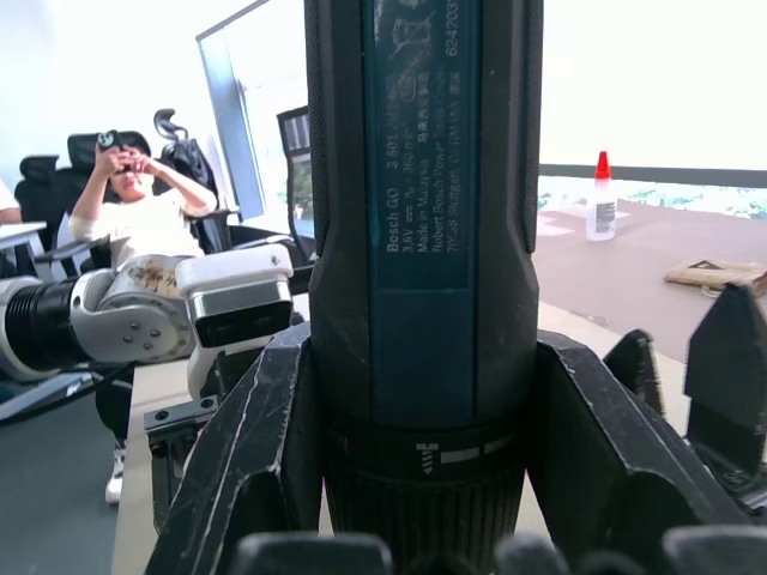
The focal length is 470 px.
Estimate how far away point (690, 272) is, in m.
0.47
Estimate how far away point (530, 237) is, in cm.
7.0
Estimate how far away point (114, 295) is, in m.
0.27
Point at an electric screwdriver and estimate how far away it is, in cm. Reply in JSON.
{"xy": [424, 86], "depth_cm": 6.1}
